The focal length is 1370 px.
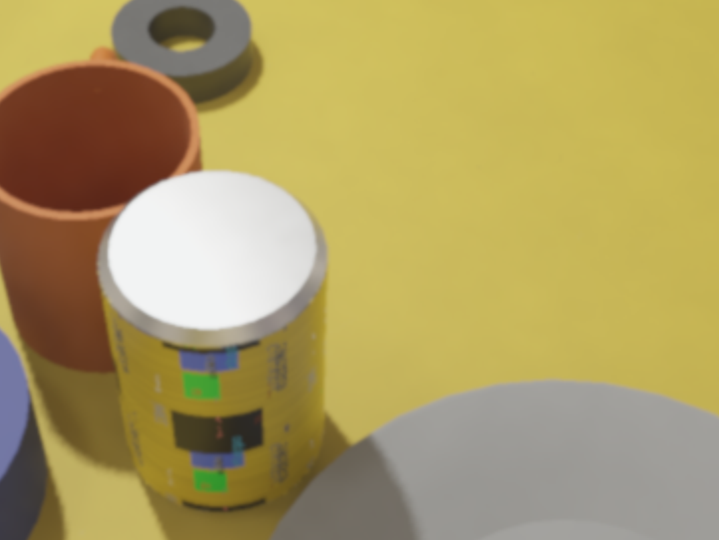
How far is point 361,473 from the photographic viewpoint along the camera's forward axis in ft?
1.643

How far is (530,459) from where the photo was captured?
1.687 feet

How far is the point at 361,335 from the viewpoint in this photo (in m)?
0.563

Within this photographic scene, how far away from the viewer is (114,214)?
1.572ft

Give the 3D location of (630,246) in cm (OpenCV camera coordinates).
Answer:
(11.9, -1.0, 59.8)

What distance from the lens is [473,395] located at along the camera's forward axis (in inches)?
20.50

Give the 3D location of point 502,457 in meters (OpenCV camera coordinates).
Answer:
(0.054, 0.070, 0.514)

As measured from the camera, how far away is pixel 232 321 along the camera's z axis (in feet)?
1.402

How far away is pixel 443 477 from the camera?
50.7cm

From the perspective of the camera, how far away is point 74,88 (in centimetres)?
53.5

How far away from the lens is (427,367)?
55.4 cm

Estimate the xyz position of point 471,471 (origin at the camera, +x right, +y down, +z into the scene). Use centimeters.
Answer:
(4.1, 7.4, 51.0)
